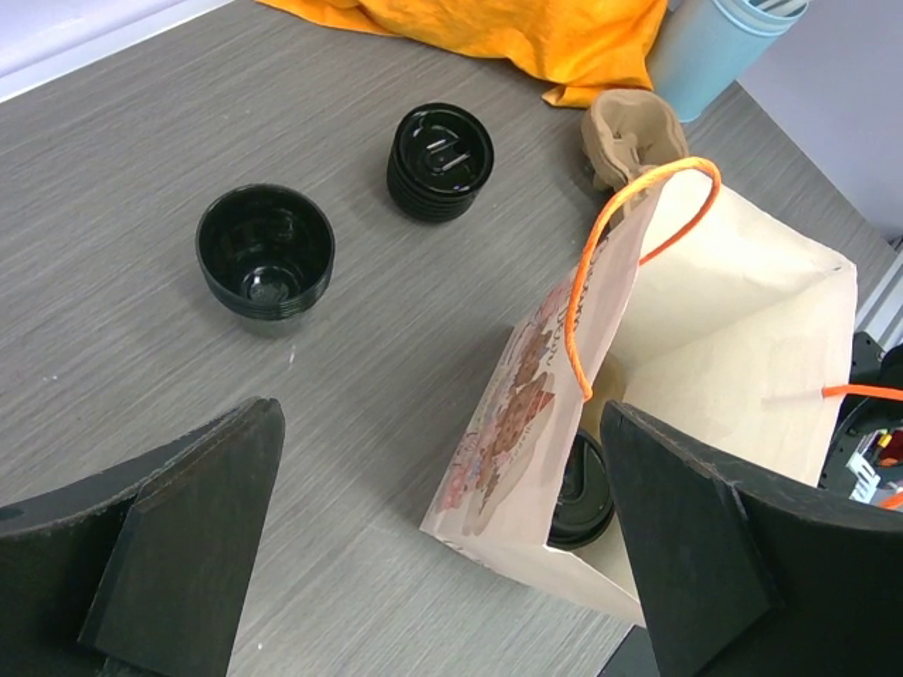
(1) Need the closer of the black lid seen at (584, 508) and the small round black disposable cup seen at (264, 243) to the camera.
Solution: the black lid
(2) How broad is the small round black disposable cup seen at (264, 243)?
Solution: 92 mm
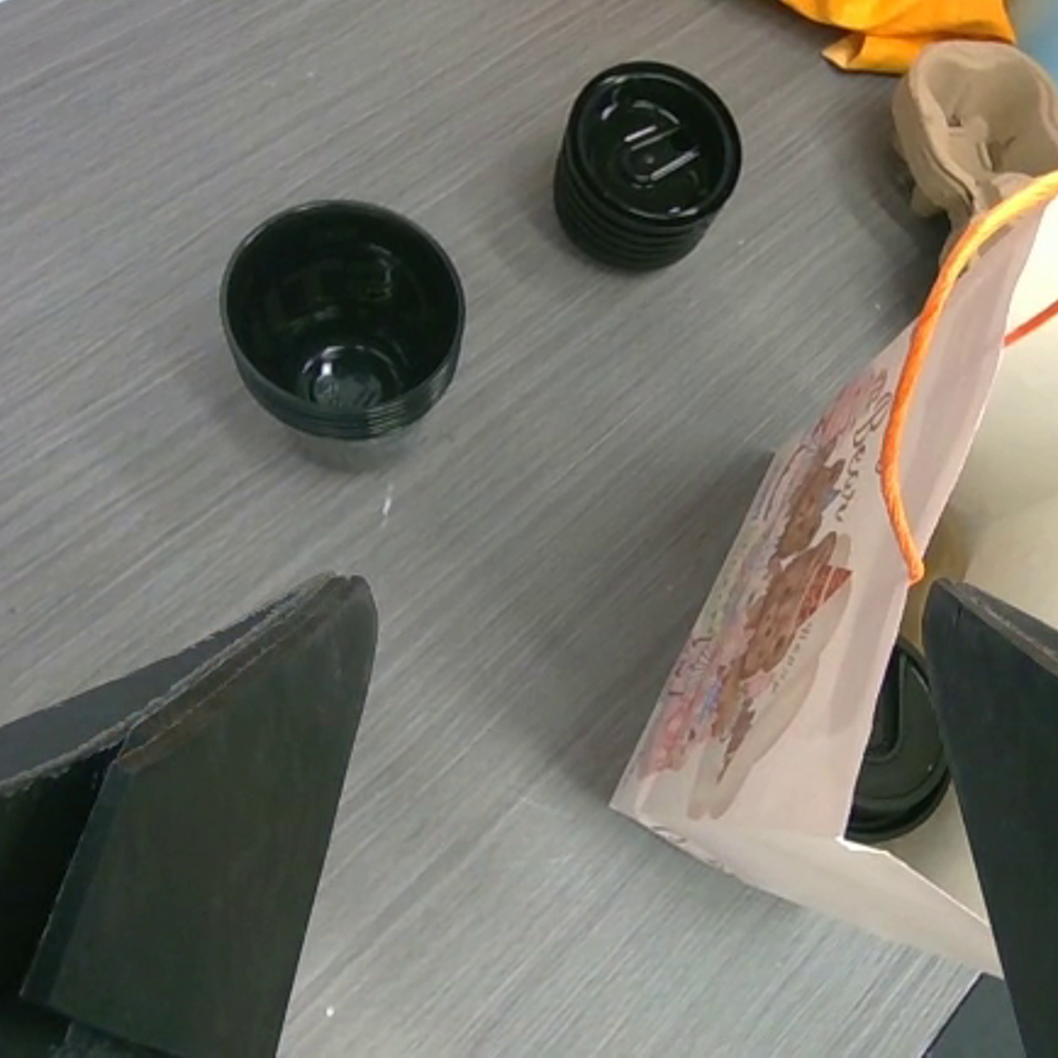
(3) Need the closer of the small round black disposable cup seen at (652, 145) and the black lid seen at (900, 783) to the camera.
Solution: the black lid
